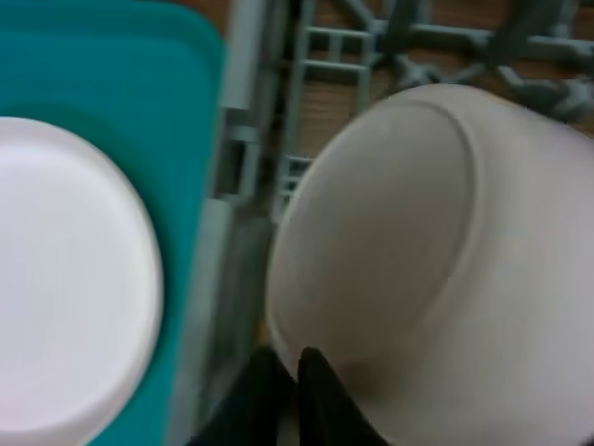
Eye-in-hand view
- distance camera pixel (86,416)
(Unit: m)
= 0.215
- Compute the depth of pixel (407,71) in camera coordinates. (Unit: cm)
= 21.8
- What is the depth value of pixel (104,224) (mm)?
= 223
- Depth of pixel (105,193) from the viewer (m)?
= 0.223
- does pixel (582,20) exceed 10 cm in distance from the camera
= Yes
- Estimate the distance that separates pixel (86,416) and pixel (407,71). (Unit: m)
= 0.257
